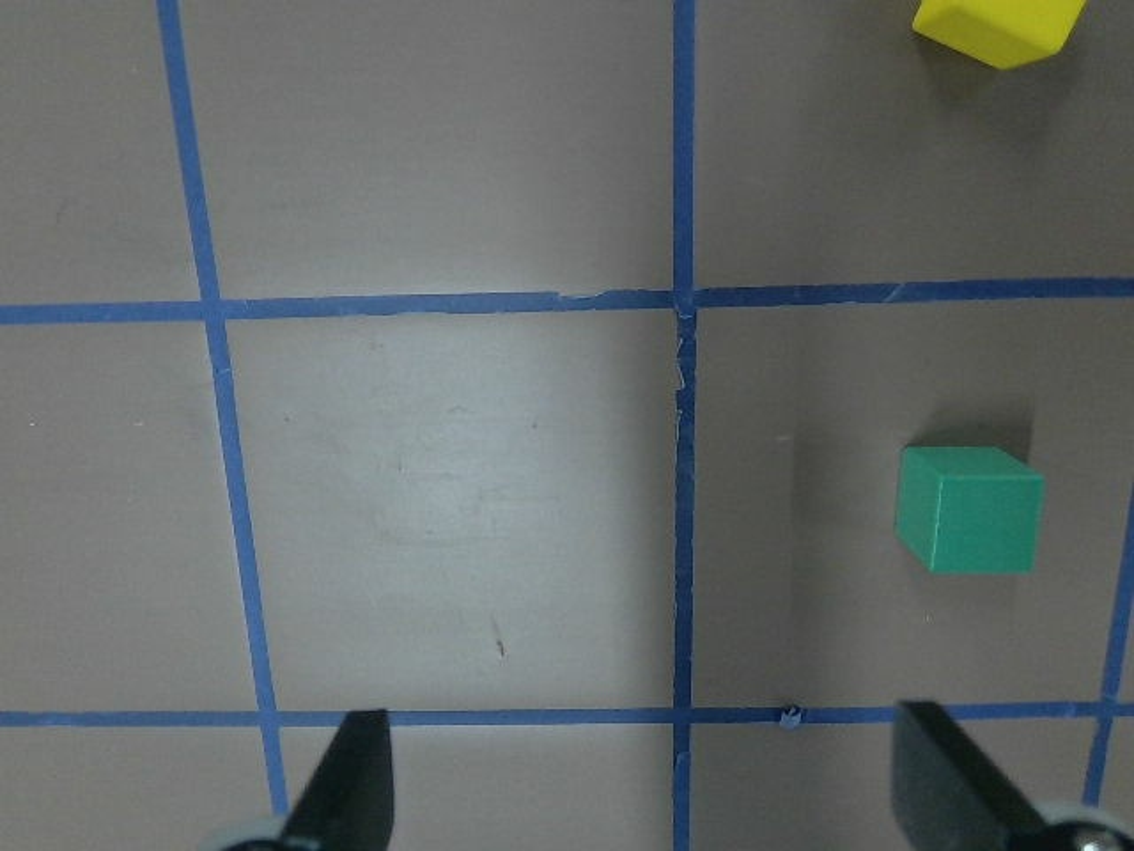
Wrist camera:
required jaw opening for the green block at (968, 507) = 6.8 centimeters.
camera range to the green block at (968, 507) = 38.3 centimeters.
